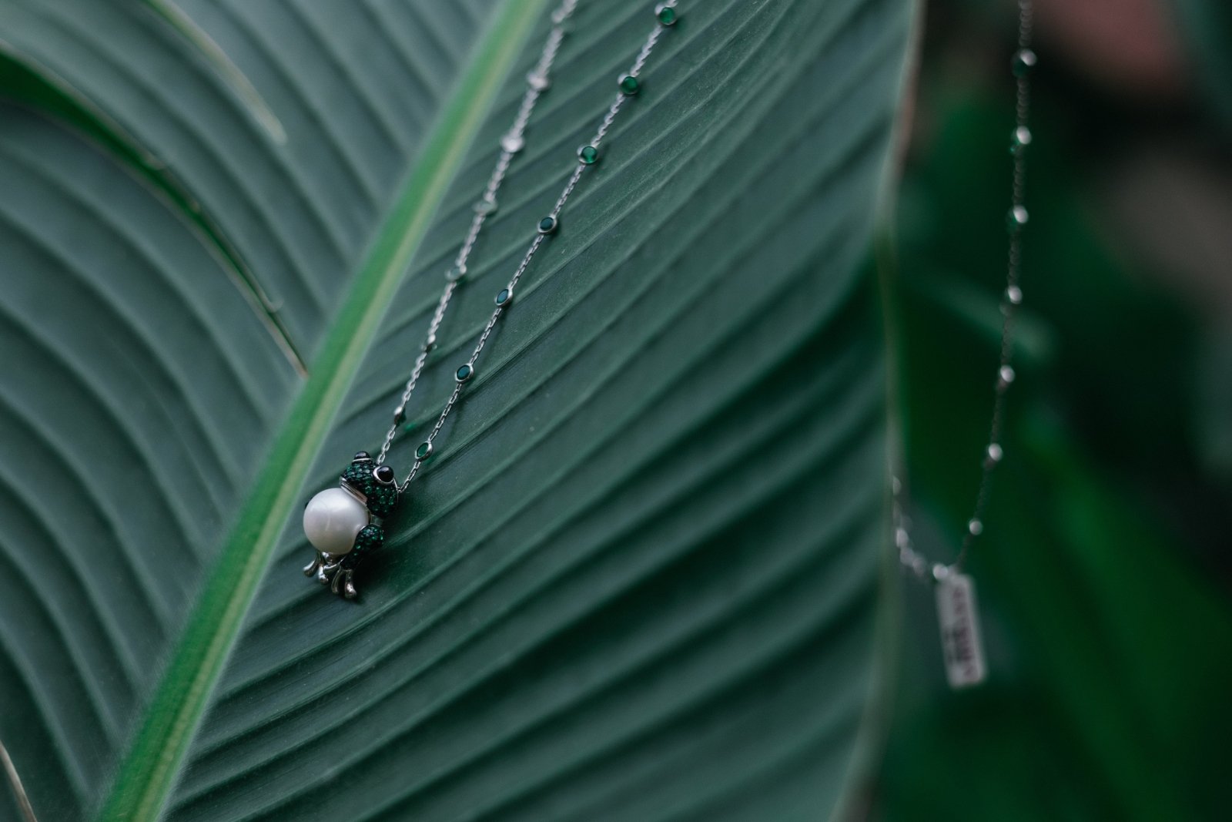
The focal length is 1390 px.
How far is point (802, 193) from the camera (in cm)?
16.9
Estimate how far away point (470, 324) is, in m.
0.215
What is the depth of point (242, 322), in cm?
23.2
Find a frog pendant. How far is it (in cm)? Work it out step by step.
Location: (349, 521)
Edge pixels: (323, 585), (373, 461)
Apparent size = √((373 − 323)² + (585 − 461)²) = 134 px
True size ≈ 1.9 cm
Distance = focal length × true size ÷ apparent size = 1390 × 1.9 ÷ 134 = 19.7 cm
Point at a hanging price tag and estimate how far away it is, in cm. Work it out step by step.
Location: (960, 630)
Edge pixels: (952, 572), (967, 686)
Apparent size = √((967 − 952)² + (686 − 572)²) = 115 px
True size ≈ 2.1 cm
Distance = focal length × true size ÷ apparent size = 1390 × 2.1 ÷ 115 = 25.4 cm
